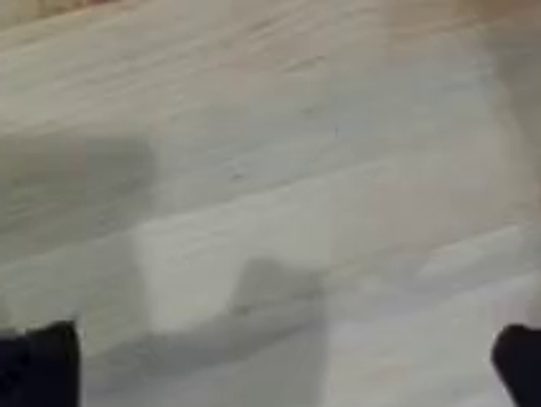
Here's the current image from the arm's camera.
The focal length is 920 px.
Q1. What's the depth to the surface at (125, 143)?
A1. It's roughly 38.4 centimeters from the lens.

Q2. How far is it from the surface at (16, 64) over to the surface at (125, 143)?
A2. Around 5.5 centimeters.

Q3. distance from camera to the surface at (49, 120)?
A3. Estimated at 37.3 centimeters.

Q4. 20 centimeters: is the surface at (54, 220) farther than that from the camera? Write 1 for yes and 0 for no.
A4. 1

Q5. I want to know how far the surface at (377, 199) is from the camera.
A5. Depth: 42.4 centimeters.

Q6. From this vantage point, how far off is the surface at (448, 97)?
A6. That's 43.7 centimeters.

